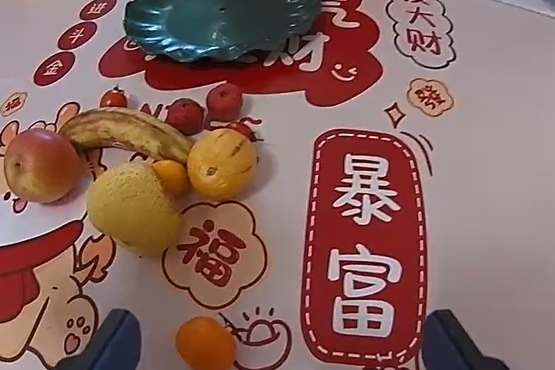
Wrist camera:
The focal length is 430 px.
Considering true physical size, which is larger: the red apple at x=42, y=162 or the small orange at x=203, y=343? The red apple
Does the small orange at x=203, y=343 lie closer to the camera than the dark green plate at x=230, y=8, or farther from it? Closer
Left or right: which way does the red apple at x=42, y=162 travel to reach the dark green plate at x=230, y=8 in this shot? Right
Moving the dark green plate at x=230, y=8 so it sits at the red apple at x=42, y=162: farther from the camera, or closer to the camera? Closer
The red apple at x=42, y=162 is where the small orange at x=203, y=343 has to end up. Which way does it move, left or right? Left
